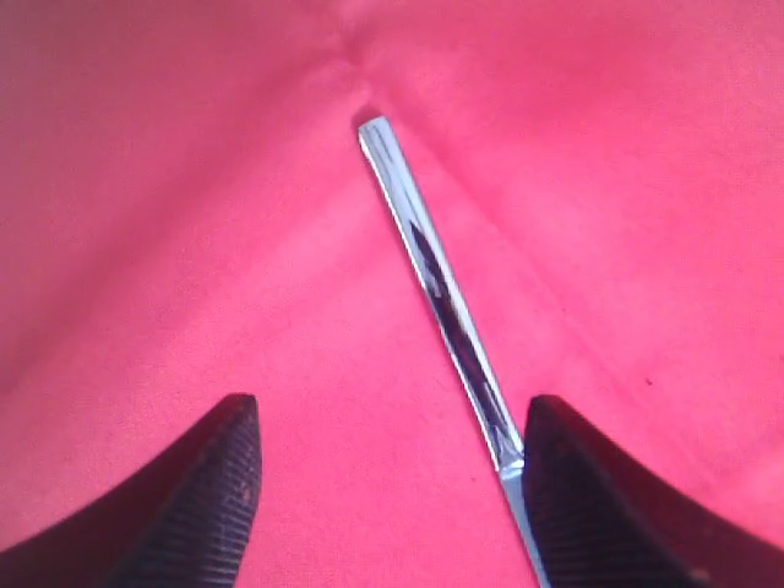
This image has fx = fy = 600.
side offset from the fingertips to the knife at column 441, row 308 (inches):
0.7 to the right
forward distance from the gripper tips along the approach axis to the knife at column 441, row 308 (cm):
6.4
